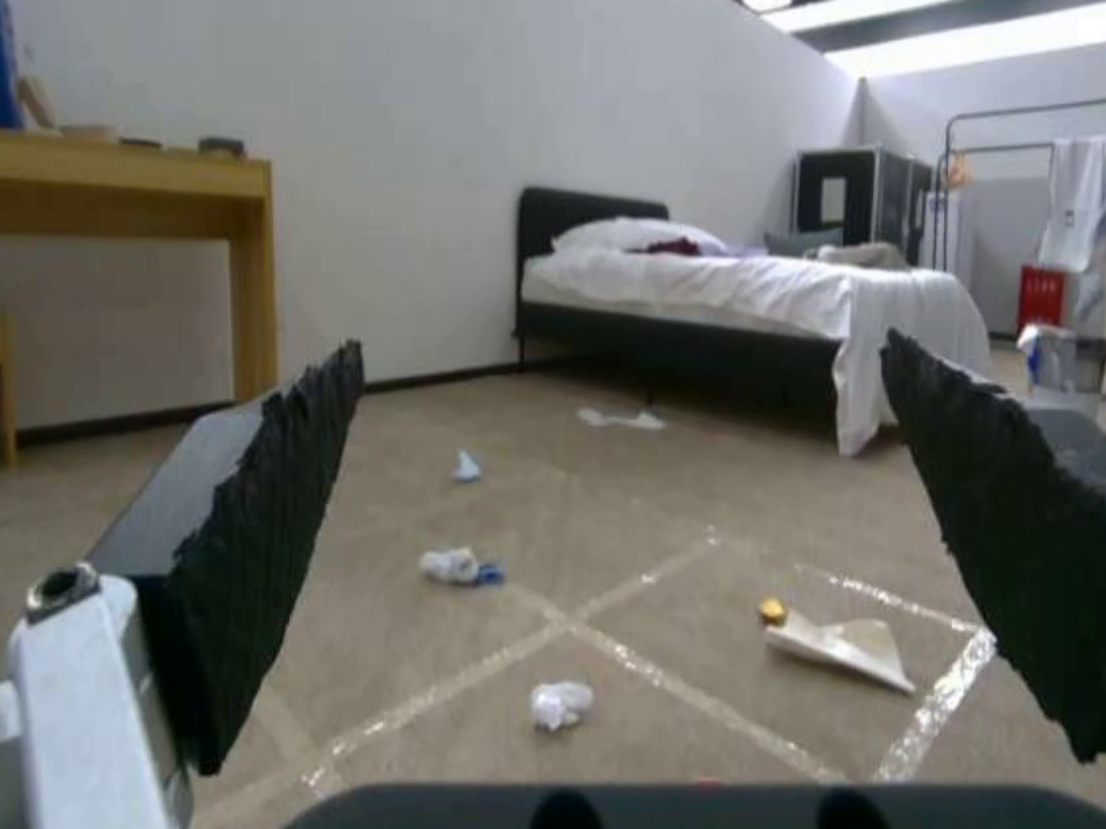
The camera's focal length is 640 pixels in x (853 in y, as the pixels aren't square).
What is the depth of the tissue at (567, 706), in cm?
106.0
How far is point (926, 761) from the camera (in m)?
0.972
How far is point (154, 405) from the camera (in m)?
2.505
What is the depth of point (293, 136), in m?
2.801
